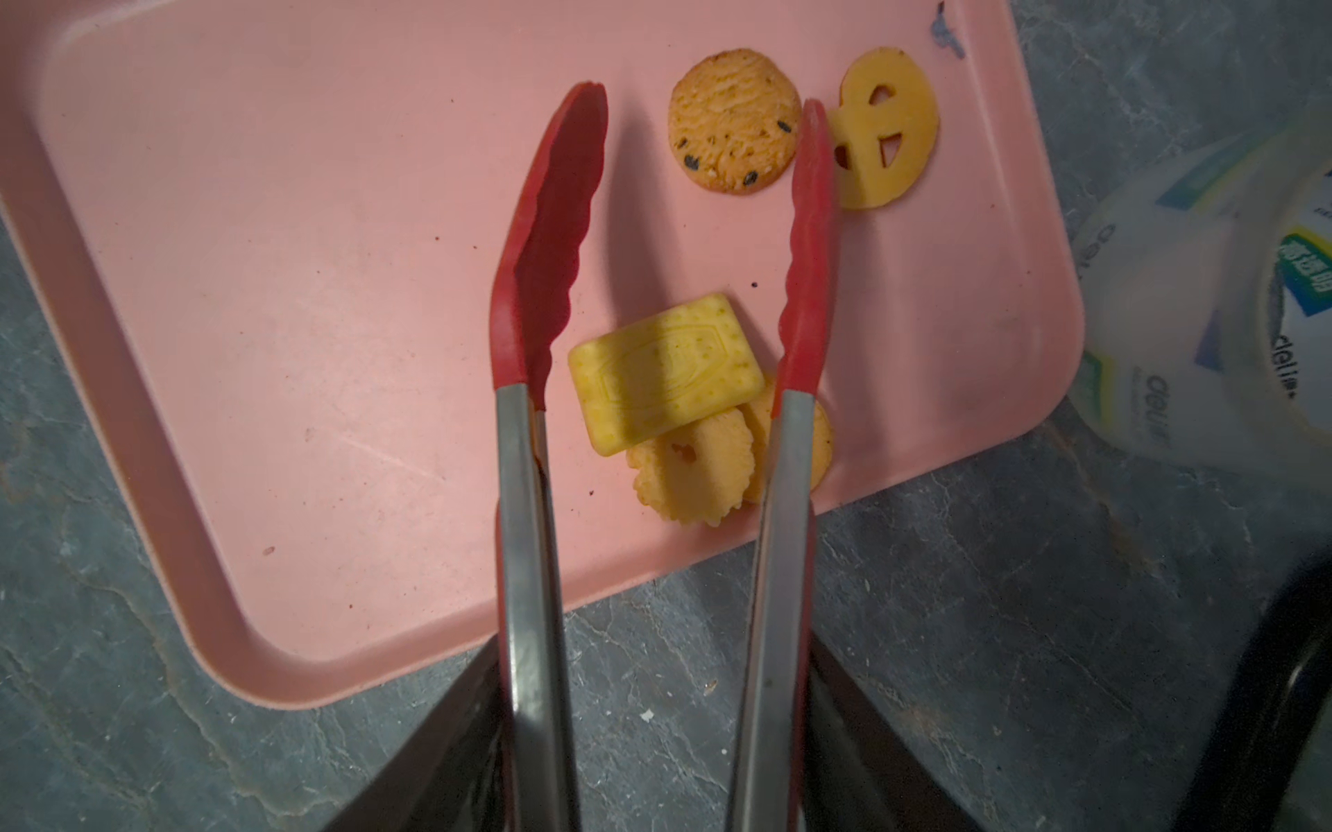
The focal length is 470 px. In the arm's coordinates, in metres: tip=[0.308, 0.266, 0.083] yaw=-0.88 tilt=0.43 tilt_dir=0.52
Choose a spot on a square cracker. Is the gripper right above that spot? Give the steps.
Square cracker: at (663, 374)
Going straight down, the gripper lands at: (644, 558)
Offset right in the image ≈ 0.005 m
Offset up in the image ≈ 0.057 m
Image right, in the arm's axes = (cos(yaw), sin(yaw)) = (cos(-0.88), sin(-0.88)) = (0.637, -0.771)
Image up, in the arm's axes = (-sin(yaw), cos(yaw)) = (0.771, 0.637)
Move = offset right × image right + offset up × image up = 0.005 × (0.637, -0.771) + 0.057 × (0.771, 0.637) = (0.047, 0.032) m
Goal = tip + move = (0.308, 0.266) + (0.047, 0.032) = (0.355, 0.298) m
Distance to move = √(0.047² + 0.032²) = 0.057 m
Lined up (within 0.02 m)? 0.057 ≥ 0.02, so no
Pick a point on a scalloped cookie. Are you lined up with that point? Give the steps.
Scalloped cookie: at (693, 471)
Going straight down, the gripper lands at: (644, 558)
Offset right in the image ≈ 0.014 m
Offset up in the image ≈ 0.028 m
Image right, in the arm's axes = (cos(yaw), sin(yaw)) = (cos(-0.88), sin(-0.88)) = (0.637, -0.771)
Image up, in the arm's axes = (-sin(yaw), cos(yaw)) = (0.771, 0.637)
Move = offset right × image right + offset up × image up = 0.014 × (0.637, -0.771) + 0.028 × (0.771, 0.637) = (0.031, 0.007) m
Goal = tip + move = (0.308, 0.266) + (0.031, 0.007) = (0.339, 0.273) m
Distance to move = √(0.031² + 0.007²) = 0.032 m
Lined up (within 0.02 m)? 0.032 ≥ 0.02, so no
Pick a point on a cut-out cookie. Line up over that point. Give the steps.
Cut-out cookie: at (887, 130)
Going straight down, the gripper lands at: (644, 558)
Offset right in the image ≈ 0.077 m
Offset up in the image ≈ 0.131 m
Image right, in the arm's axes = (cos(yaw), sin(yaw)) = (cos(-0.88), sin(-0.88)) = (0.637, -0.771)
Image up, in the arm's axes = (-sin(yaw), cos(yaw)) = (0.771, 0.637)
Move = offset right × image right + offset up × image up = 0.077 × (0.637, -0.771) + 0.131 × (0.771, 0.637) = (0.150, 0.024) m
Goal = tip + move = (0.308, 0.266) + (0.150, 0.024) = (0.458, 0.290) m
Distance to move = √(0.150² + 0.024²) = 0.152 m
Already lined up (within 0.02 m)? 0.152 ≥ 0.02, so no
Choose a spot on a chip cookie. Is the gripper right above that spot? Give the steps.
Chip cookie: at (735, 118)
Going straight down, the gripper lands at: (644, 558)
Offset right in the image ≈ 0.027 m
Offset up in the image ≈ 0.132 m
Image right, in the arm's axes = (cos(yaw), sin(yaw)) = (cos(-0.88), sin(-0.88)) = (0.637, -0.771)
Image up, in the arm's axes = (-sin(yaw), cos(yaw)) = (0.771, 0.637)
Move = offset right × image right + offset up × image up = 0.027 × (0.637, -0.771) + 0.132 × (0.771, 0.637) = (0.119, 0.063) m
Goal = tip + move = (0.308, 0.266) + (0.119, 0.063) = (0.427, 0.329) m
Distance to move = √(0.119² + 0.063²) = 0.135 m
Lined up (within 0.02 m)? 0.135 ≥ 0.02, so no
